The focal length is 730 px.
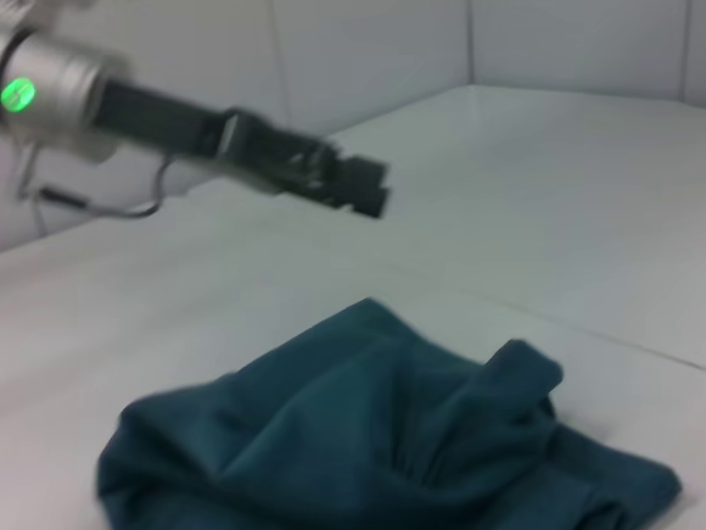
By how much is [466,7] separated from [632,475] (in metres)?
1.013

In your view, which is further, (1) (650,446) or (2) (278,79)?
(2) (278,79)

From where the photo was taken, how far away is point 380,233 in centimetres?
79.3

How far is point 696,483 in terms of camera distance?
40.8cm

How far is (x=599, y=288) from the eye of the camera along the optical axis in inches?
24.37

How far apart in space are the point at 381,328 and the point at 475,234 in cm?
24.0

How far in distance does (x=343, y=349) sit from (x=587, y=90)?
2.644 feet

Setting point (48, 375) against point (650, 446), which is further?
point (48, 375)

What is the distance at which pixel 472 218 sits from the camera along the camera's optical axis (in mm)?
791

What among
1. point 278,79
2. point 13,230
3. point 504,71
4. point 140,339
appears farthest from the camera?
point 504,71

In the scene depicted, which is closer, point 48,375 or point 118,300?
point 48,375

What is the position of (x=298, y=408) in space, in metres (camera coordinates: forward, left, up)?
(0.412, 0.030, -0.080)

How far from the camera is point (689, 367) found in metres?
0.504

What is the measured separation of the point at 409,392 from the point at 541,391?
78 mm

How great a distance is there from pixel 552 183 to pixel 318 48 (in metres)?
0.452

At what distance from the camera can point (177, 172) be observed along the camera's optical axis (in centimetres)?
103.5

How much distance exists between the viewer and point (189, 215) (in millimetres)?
933

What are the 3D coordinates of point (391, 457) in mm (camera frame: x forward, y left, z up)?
(415, -22, -108)

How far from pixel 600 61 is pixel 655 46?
0.295ft

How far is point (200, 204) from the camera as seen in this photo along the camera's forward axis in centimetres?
96.7

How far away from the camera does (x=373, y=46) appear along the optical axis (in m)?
1.181

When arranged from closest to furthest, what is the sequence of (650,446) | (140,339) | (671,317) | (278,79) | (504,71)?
(650,446) → (671,317) → (140,339) → (278,79) → (504,71)

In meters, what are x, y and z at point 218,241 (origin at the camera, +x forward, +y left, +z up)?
(0.837, 0.152, 0.026)
